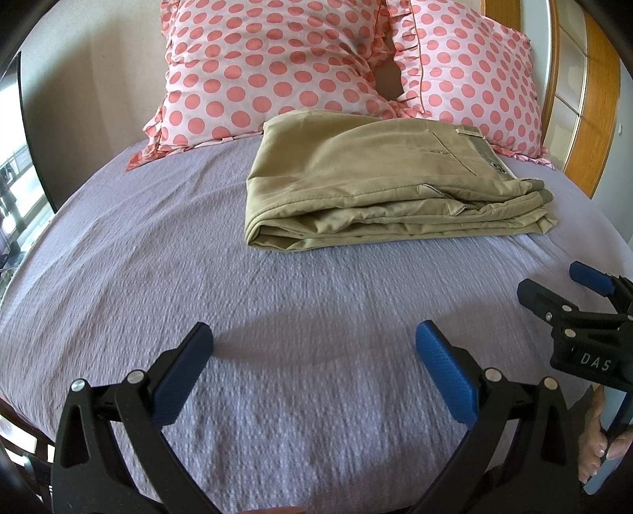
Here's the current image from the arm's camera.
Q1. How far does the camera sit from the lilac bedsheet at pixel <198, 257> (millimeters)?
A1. about 153 mm

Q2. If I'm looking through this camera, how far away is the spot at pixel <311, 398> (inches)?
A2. about 4 in

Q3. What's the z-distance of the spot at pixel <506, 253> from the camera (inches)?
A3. about 6 in

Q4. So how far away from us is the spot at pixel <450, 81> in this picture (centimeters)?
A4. about 31 cm

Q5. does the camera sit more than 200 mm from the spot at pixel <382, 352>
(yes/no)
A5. no

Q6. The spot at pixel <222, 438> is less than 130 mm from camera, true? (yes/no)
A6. yes

